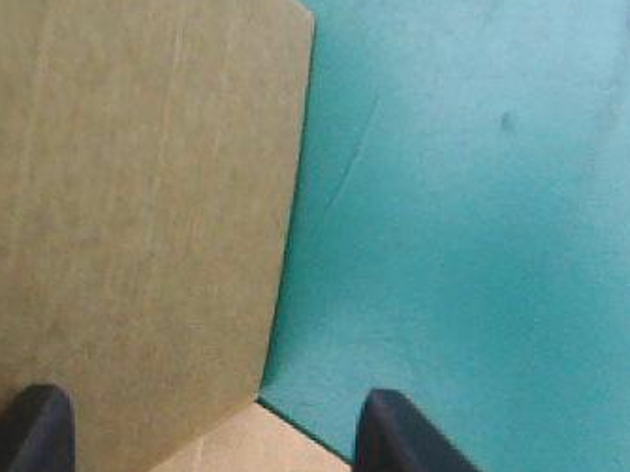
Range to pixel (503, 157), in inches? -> 9.2 inches
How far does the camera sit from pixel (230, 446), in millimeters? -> 251 millimeters
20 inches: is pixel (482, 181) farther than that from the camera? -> no
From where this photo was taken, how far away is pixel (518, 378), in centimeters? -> 23.6 centimeters
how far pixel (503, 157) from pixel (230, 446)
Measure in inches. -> 4.1 inches
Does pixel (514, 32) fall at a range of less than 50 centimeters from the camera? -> yes
